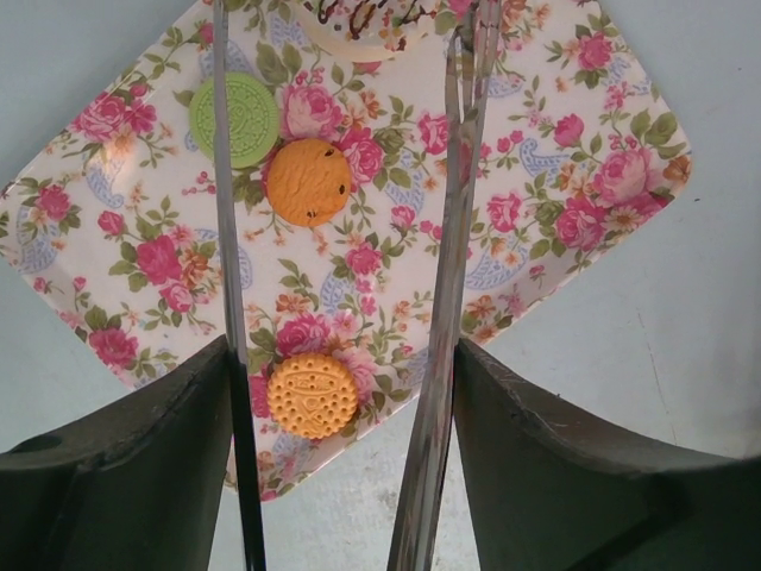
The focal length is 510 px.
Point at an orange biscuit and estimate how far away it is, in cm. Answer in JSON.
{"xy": [309, 181], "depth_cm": 25.1}
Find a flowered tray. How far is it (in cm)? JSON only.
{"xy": [561, 238], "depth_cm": 26.5}
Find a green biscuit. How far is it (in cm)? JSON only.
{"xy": [233, 119], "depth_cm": 24.6}
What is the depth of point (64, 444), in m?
0.07
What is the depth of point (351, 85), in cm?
24.9
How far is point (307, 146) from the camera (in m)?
0.25
